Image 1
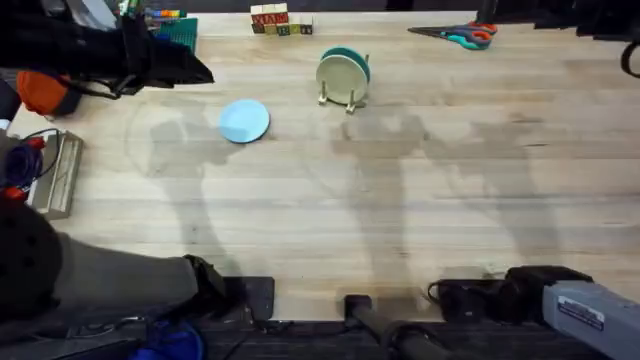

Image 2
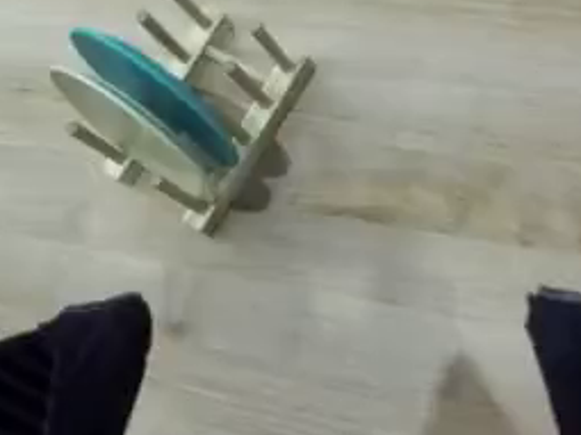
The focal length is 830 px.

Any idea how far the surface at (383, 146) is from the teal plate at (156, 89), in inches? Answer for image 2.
5.7 inches.
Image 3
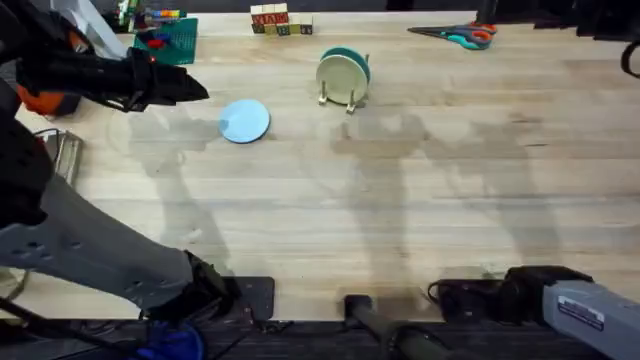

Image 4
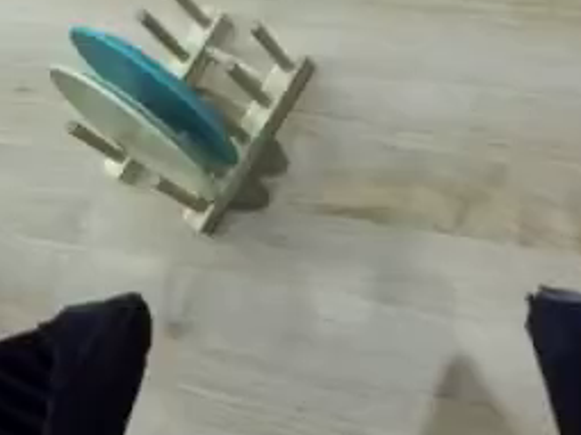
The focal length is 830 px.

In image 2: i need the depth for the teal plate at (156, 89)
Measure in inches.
16.8 inches.
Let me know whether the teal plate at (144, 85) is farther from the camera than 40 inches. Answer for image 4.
No.
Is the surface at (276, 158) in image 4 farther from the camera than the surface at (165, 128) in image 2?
Yes.
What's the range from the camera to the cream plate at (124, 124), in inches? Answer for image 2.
18.3 inches.
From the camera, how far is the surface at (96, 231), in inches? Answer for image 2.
21.6 inches.
